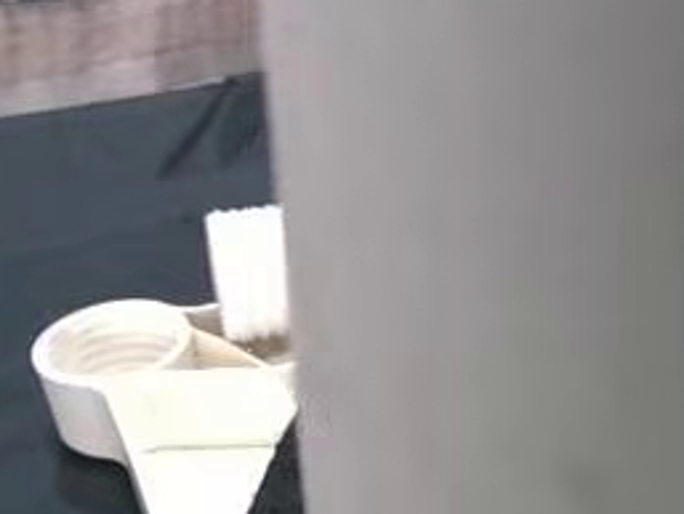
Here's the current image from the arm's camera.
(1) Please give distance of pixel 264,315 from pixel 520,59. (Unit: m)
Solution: 0.322
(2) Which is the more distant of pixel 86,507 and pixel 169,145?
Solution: pixel 169,145
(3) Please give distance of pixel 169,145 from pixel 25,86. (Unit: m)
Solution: 0.428
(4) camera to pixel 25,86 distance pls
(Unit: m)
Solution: 1.024
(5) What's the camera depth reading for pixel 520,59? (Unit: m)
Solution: 0.044
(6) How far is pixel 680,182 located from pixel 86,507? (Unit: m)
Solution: 0.352
